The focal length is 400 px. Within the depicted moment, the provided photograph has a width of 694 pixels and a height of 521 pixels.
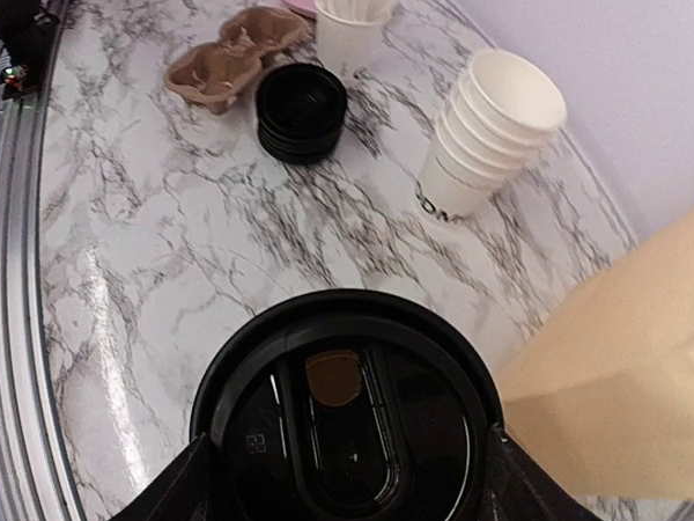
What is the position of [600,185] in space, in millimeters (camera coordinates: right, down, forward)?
(375, -109, 500)

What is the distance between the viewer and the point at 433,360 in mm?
104

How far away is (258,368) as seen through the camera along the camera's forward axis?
0.329ft

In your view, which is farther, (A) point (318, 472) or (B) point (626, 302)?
(B) point (626, 302)

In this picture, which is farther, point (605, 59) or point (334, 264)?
point (605, 59)

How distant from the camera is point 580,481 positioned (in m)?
0.232

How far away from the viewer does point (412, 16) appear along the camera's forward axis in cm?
59.8

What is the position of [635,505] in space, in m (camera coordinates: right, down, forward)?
(0.327, 0.277, 0.309)

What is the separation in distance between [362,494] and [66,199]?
0.424m

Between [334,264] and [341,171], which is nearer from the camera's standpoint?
[334,264]

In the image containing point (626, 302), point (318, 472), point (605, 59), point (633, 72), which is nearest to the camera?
point (318, 472)

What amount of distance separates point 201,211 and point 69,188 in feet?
0.539

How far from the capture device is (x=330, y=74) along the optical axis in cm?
37.1

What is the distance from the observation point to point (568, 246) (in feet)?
1.432

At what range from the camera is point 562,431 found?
8.82 inches

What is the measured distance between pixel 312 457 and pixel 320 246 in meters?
0.294

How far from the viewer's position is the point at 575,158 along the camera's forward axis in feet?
1.679

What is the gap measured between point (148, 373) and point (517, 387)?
0.985 feet

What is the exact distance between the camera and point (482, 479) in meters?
0.071

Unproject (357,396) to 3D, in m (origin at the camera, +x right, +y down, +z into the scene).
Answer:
(0.003, 0.036, 0.102)

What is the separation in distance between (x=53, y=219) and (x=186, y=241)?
0.161 m

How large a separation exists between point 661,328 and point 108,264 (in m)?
0.429

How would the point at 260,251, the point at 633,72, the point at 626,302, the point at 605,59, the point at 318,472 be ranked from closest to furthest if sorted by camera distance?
the point at 318,472
the point at 626,302
the point at 260,251
the point at 633,72
the point at 605,59
